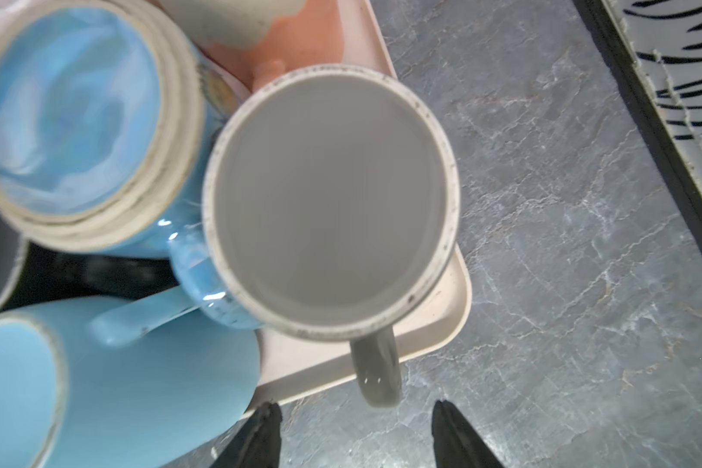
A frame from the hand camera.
[request] To spot the light blue mug near (101,110) near the beginning of an edge-to-edge sweep of the photo, should the sweep begin at the right or left edge?
Options: left | right
[reply] left
[request] The light blue mug near (101,110) would vanish from the frame earliest under a pan in which direction, right or left?
Options: right | left
[reply] right
